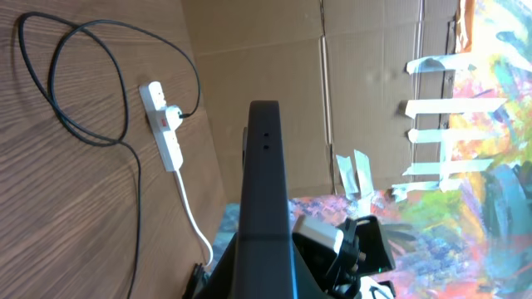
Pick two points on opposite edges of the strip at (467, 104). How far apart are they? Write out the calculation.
Real size ≈ 34.3 cm
Opposite edges: (405, 109), (505, 101)
Size in pixels = √((505 - 405)² + (109 - 101)²) = 100 px
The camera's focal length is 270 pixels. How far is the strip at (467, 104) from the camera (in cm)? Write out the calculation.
Depth = focal length × real size / size in pixels = 270 × 34.3 / 100 = 92.6 cm
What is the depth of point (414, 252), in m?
1.204
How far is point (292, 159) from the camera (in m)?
1.063
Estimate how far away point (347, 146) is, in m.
1.035
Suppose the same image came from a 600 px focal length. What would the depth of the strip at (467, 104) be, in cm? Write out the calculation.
Depth = focal length × real size / size in pixels = 600 × 34.3 / 100 = 205.8 cm
